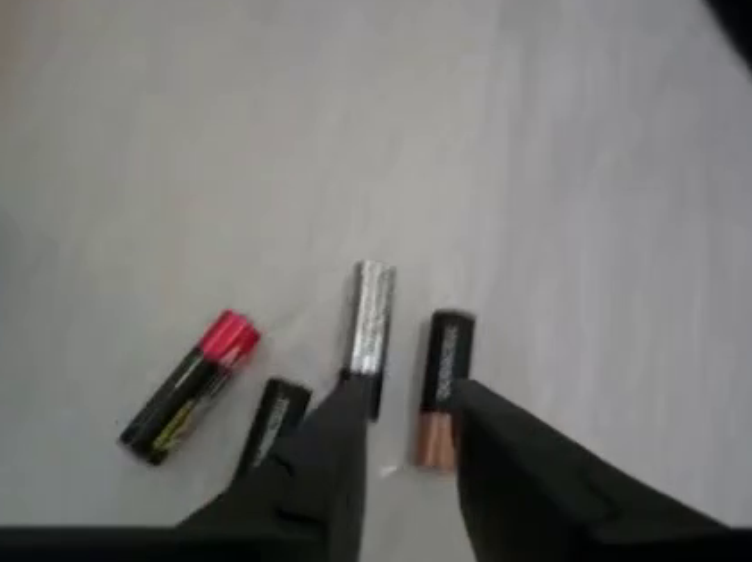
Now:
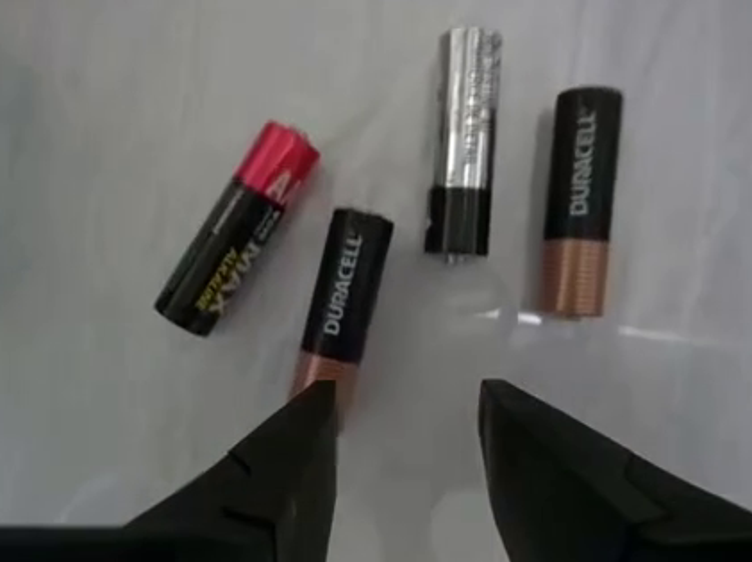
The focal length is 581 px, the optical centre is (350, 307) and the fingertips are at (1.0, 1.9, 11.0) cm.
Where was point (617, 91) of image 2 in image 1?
[472, 316]
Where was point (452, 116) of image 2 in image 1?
[359, 320]
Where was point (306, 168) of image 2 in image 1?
[250, 346]
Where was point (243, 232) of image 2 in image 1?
[199, 389]
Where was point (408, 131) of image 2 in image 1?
[326, 325]
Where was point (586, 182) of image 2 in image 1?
[448, 375]
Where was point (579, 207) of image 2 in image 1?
[444, 392]
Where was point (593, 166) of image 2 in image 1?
[454, 365]
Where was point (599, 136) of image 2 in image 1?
[458, 344]
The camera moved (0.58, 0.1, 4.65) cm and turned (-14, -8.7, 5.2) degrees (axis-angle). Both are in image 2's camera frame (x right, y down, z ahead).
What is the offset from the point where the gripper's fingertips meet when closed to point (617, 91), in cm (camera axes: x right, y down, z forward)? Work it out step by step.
Match in image 1: (472, 316)
Lens distortion: small
With the camera's turn undone = (472, 316) rotated by (14, 8.7, -5.2) degrees = (567, 152)
Parallax in y = 152 - 91 = 61 px
Pixels from centre = 152 - 307 = -155 px
Depth = (focal length * move down - pixels from centre * move ahead) / parallax = (581 * 0.1 - (-155) * 4.65) / 61 = (58.1 - (-720.75)) / 61 = 778.85 / 61 = 12.8 cm
Right of the camera = (x - centre x) * depth / focal length = (617 - 350) * 12.8 / 581 = 5.9 cm
Down from the camera = (y - centre y) * depth / focal length = (91 - 307) * 12.8 / 581 = -4.8 cm
From the fingertips = (right, down, depth) - fingertips = (5.9, -4.8, 12.8) - (1.0, 1.9, 11.0) = (4.9, -6.7, 1.8) cm
Between the fingers? no
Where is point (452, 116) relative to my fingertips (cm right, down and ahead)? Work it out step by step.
Match in image 1: (359, 320)
Lens distortion: small
With the camera's turn undone = (359, 320) rotated by (14, 8.7, -5.2) degrees = (444, 170)
Parallax in y = 170 - 116 = 54 px
Pixels from centre = 170 - 307 = -137 px
Depth = (focal length * move down - pixels from centre * move ahead) / parallax = (581 * 0.1 - (-137) * 4.65) / 54 = (58.1 - (-637.05)) / 54 = 695.15 / 54 = 12.9 cm
Right of the camera = (x - centre x) * depth / focal length = (452 - 350) * 12.9 / 581 = 2.3 cm
Down from the camera = (y - centre y) * depth / focal length = (116 - 307) * 12.9 / 581 = -4.2 cm
From the fingertips = (right, down, depth) - fingertips = (2.3, -4.2, 12.9) - (1.0, 1.9, 11.0) = (1.3, -6.1, 1.9) cm
Between the fingers? no
